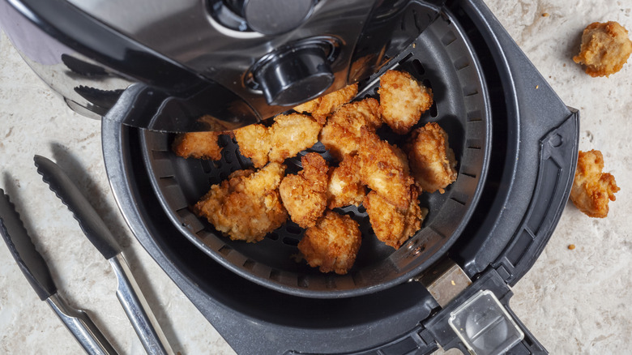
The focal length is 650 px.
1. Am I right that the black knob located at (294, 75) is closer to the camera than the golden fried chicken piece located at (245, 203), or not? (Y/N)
Y
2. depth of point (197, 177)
48.1 cm
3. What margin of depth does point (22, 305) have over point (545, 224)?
9.6 cm
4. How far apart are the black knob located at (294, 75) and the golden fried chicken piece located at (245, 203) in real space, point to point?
15.7 cm
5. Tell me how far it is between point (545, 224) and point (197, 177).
24.5 cm
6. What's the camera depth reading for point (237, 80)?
32.8 cm
